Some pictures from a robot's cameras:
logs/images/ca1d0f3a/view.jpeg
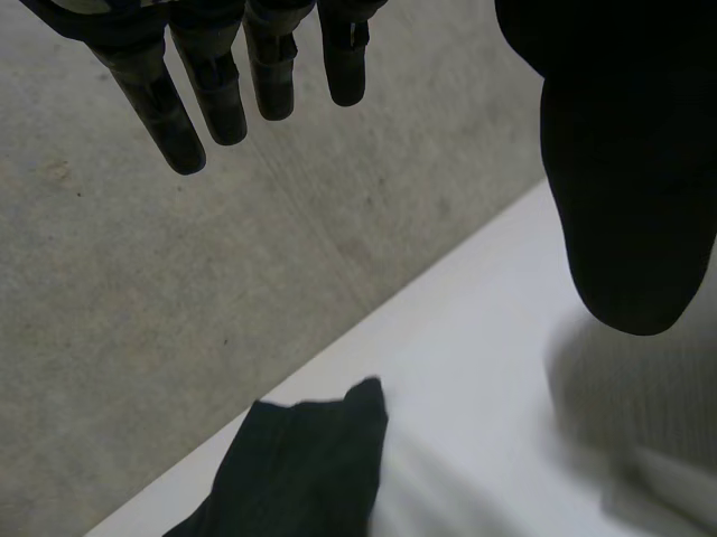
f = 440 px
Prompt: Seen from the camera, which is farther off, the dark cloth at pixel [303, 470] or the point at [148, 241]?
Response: point at [148, 241]

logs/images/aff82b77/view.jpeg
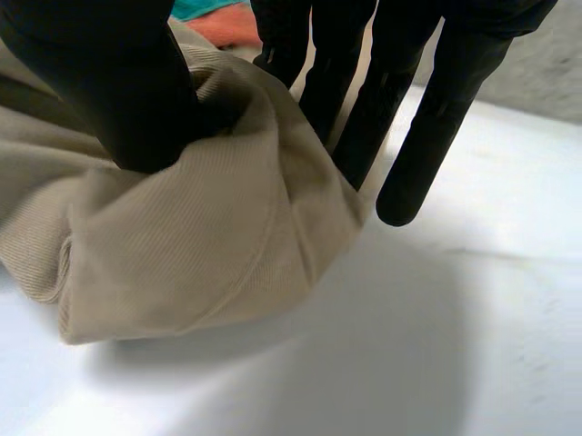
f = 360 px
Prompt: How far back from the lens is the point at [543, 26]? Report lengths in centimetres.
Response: 50.5

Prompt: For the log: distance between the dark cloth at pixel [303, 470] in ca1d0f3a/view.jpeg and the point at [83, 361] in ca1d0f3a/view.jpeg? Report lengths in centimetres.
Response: 38.6

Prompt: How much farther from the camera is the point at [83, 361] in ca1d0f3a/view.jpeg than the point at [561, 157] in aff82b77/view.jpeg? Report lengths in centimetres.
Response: 25.9

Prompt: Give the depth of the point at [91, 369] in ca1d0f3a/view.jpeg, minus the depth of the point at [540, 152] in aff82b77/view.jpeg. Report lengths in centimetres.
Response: 25.4

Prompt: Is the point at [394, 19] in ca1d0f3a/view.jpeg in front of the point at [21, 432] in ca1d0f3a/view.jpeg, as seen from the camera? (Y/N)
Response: N

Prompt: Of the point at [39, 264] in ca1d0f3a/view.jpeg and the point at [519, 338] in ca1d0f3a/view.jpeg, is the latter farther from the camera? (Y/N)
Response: N

